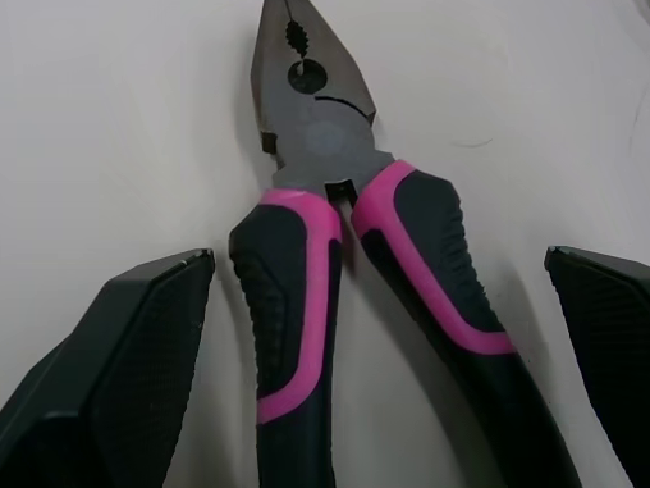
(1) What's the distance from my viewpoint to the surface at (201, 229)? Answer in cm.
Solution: 10.9 cm
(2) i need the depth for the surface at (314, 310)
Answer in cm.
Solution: 8.7 cm
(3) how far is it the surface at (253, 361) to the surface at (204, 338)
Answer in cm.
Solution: 1.1 cm
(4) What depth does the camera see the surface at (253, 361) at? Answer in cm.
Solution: 9.9 cm
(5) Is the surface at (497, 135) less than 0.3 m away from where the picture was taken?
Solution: yes
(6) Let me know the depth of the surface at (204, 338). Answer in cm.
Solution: 10.0 cm
